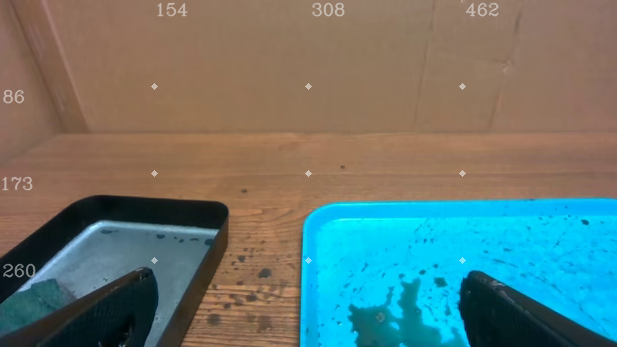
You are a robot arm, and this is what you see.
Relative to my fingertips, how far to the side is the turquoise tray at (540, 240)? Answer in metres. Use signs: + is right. 0.252
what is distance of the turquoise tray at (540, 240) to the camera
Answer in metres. 0.337
